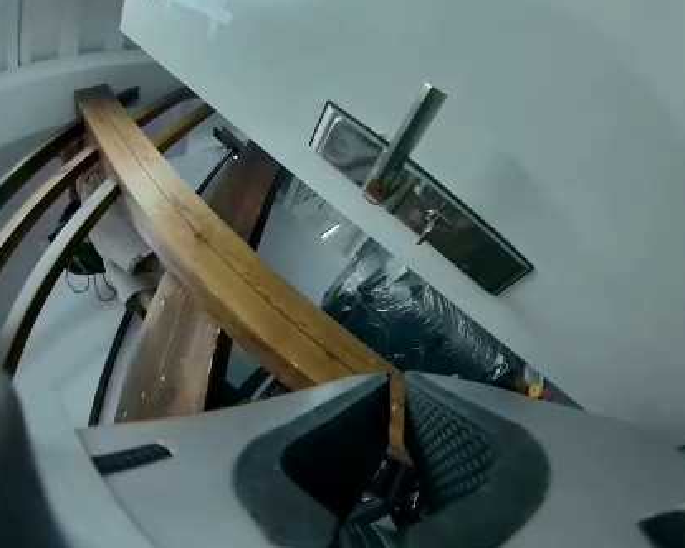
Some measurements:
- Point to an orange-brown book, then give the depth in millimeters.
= Can't see any orange-brown book
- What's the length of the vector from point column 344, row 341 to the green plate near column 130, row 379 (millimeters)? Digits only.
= No green plate in this image
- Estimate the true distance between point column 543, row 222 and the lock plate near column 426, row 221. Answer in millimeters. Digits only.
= 144
